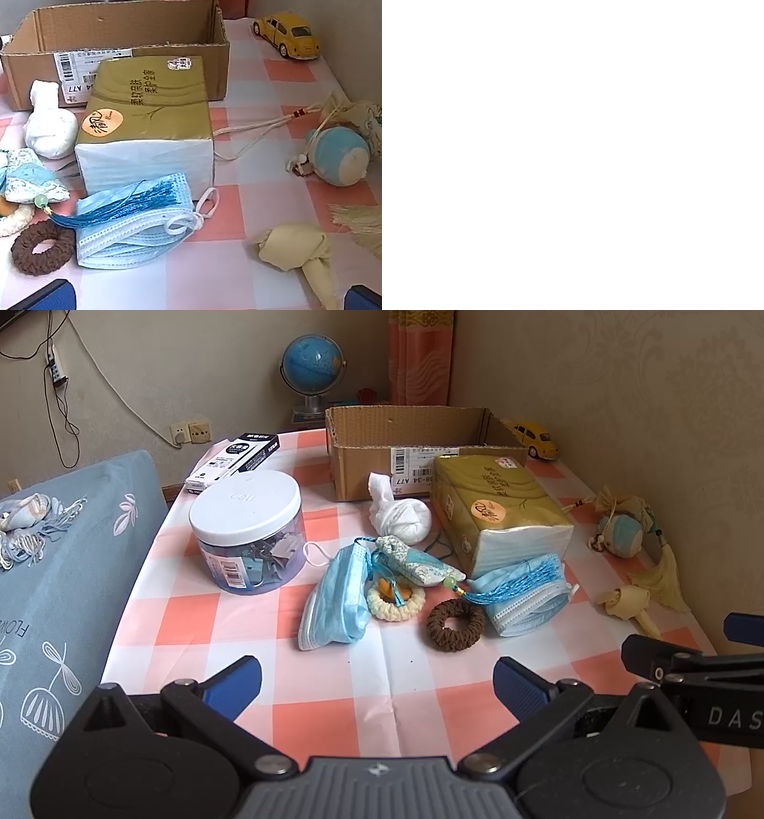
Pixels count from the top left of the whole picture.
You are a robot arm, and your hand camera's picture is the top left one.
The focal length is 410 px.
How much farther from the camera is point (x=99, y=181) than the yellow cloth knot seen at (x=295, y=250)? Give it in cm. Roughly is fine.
5
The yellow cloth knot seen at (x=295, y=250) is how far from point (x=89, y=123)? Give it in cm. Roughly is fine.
17
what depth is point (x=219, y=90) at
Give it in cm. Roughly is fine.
41
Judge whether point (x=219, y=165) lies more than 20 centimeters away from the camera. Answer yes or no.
yes
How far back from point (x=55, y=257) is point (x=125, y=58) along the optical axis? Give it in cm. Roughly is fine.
11
